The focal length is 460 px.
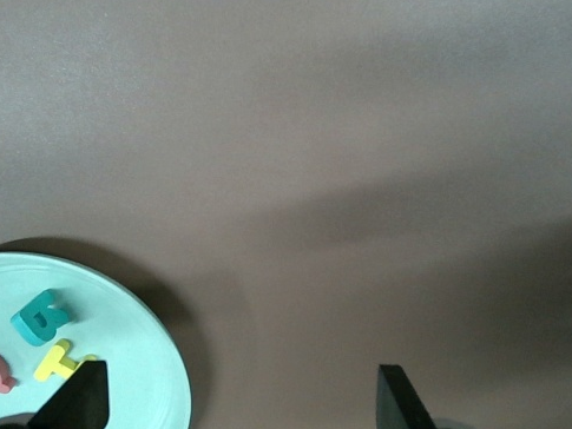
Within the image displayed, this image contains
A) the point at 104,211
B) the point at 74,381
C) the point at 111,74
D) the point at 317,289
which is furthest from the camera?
the point at 317,289

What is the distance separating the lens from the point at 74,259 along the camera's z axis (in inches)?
11.23

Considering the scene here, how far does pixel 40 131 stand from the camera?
0.261m

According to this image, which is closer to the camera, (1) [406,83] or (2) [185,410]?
(1) [406,83]

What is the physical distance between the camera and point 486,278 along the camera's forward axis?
0.993 ft

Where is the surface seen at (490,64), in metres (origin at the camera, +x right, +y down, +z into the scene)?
(0.116, -0.086, 0.263)

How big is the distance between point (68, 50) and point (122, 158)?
0.066 meters

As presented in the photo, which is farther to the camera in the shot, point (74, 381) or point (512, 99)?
point (512, 99)

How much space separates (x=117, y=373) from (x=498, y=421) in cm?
27.6

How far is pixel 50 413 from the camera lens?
0.376ft

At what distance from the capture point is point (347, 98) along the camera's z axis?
0.868 ft

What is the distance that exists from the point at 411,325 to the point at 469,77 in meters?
0.162

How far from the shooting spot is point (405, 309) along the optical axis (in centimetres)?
30.7

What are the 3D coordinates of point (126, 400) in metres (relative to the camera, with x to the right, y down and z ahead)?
(-0.111, 0.129, 0.312)

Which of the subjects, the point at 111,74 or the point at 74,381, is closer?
the point at 74,381

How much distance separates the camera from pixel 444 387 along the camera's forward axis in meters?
0.327

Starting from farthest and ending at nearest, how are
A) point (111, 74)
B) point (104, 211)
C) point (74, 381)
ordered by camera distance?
point (104, 211), point (111, 74), point (74, 381)

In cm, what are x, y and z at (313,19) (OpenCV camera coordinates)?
(1.5, -10.7, 25.1)

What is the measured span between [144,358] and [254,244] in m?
0.109

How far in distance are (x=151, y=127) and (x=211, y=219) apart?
0.214 ft

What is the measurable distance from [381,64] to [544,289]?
18.5 centimetres

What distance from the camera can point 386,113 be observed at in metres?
0.268

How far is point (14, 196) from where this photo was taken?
0.272 meters
